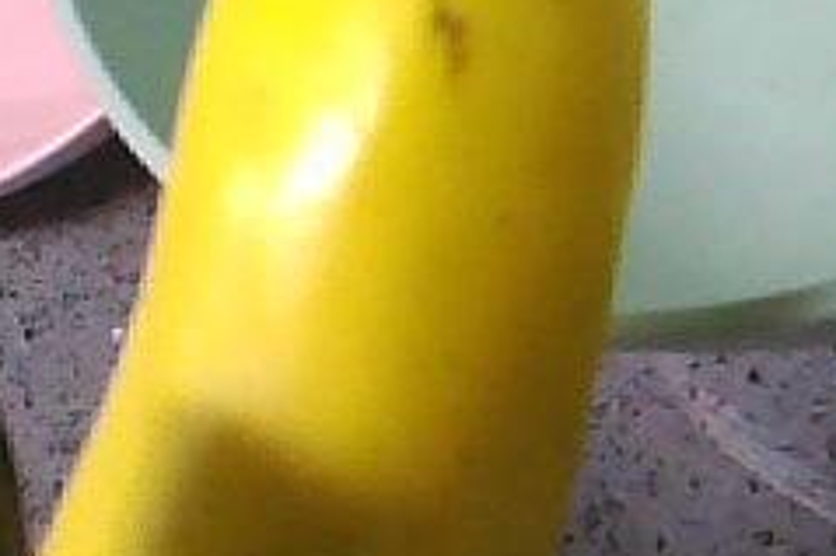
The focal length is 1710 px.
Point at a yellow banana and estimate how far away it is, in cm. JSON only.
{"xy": [306, 533], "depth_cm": 12.3}
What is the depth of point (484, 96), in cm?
12.5
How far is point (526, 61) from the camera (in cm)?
12.6
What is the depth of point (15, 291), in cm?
34.8
